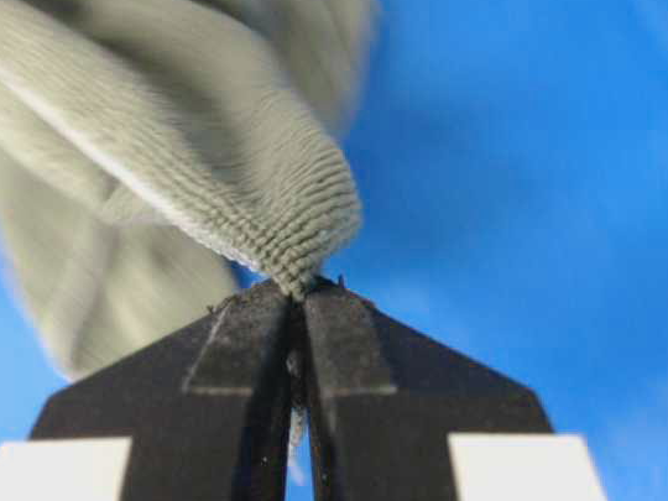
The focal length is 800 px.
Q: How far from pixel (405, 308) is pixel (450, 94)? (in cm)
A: 9.5 centimeters.
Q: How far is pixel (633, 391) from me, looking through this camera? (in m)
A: 0.327 meters.
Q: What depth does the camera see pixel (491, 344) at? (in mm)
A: 339 millimeters.
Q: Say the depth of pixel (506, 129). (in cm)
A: 34.9 centimeters.
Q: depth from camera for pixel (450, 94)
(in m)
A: 0.352 meters.
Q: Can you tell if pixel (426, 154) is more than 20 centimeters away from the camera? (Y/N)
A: Y.
